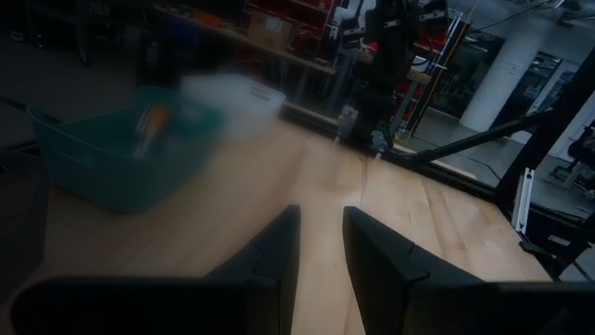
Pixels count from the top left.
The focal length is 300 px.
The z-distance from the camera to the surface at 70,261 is 255 millimeters.
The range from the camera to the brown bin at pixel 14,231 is 207 millimeters.
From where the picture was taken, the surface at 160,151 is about 447 millimeters away.
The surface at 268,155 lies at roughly 567 millimeters from the camera.
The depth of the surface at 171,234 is 319 millimeters.
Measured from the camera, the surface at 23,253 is 223 millimeters away.
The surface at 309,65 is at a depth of 2707 millimeters.
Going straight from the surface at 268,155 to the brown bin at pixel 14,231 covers 393 millimeters.
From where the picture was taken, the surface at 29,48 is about 3046 millimeters away.
